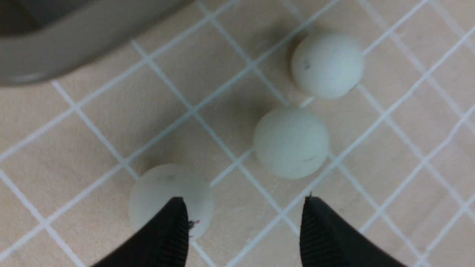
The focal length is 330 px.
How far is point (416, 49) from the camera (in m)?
0.231
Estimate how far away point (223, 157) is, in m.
0.186
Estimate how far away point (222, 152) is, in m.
0.187
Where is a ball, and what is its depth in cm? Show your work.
Position in the image: (291, 139)
Edge pixels: (253, 142), (328, 142)
Span in pixels = 328 - 253 = 75 px
Actual span ≈ 3.8 cm
Depth = focal length · actual span / span in pixels = 330 · 3.8 / 75 = 16.7 cm
